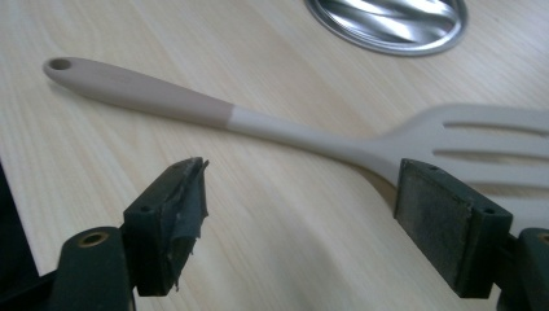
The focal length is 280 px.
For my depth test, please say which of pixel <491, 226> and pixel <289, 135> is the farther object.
pixel <289, 135>
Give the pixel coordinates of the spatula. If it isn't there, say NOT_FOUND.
<272, 127>
